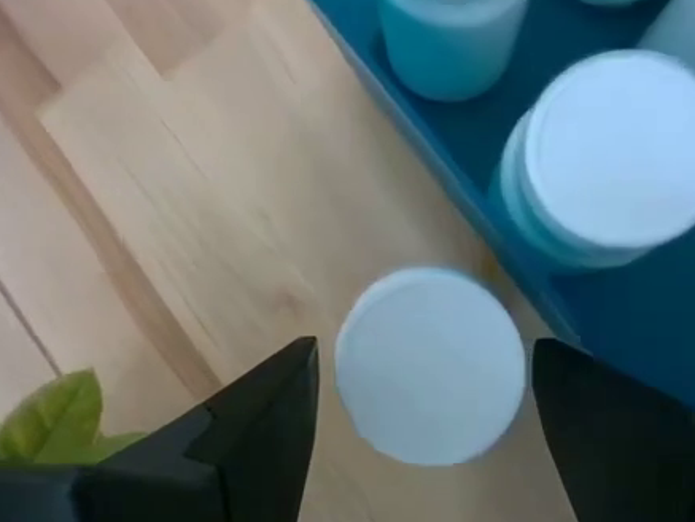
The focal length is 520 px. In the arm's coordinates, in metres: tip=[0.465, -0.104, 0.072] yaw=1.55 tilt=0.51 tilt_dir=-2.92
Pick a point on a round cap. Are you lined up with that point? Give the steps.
Round cap: pixel (352, 370)
Going straight down, the gripper lands at: (429, 360)
Error right in the picture ≈ -0.014 m
Error up in the picture ≈ -0.001 m
Picture right, in the arm's axes = (cos(yaw), sin(yaw)) = (cos(1.55), sin(1.55)) = (0.021, 1.000)
Picture up, in the arm's axes = (-sin(yaw), cos(yaw)) = (-1.000, 0.021)
Move = error right × picture right + error up × picture up = -0.014 × (0.021, 1.000) + (-0.001) × (-1.000, 0.021) = (0.001, -0.014) m
New position = tip + move = (0.465, -0.104) + (0.001, -0.014) = (0.466, -0.118) m
Distance to move = √(0.001² + (-0.014)²) = 0.014 m
Lined up (within 0.02 m)? 0.014 < 0.02, so yes
